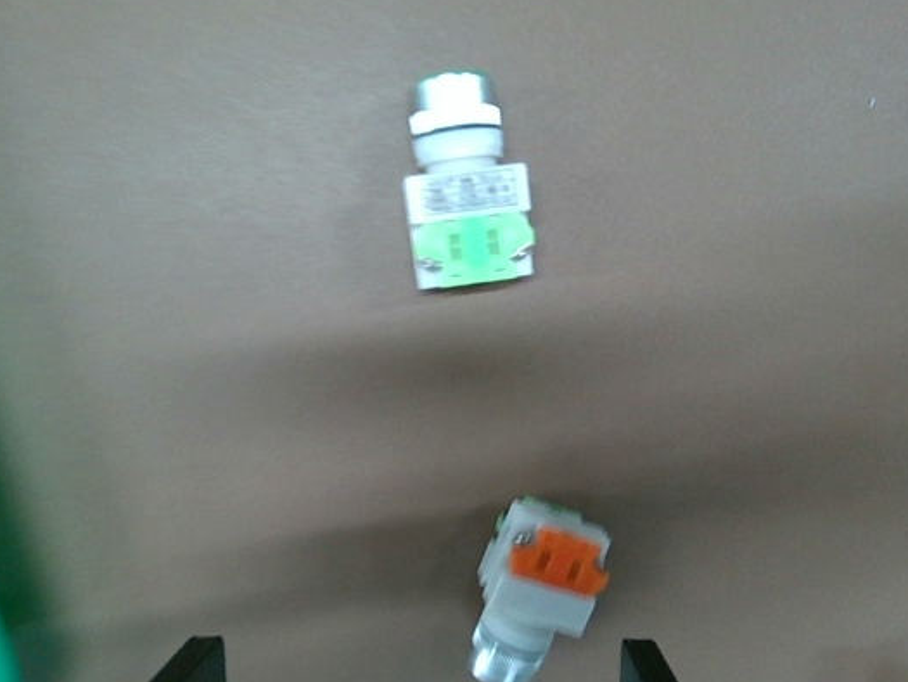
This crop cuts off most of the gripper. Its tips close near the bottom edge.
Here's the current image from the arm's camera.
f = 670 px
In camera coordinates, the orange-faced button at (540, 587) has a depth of 9.2 inches.
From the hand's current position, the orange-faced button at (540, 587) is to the right.
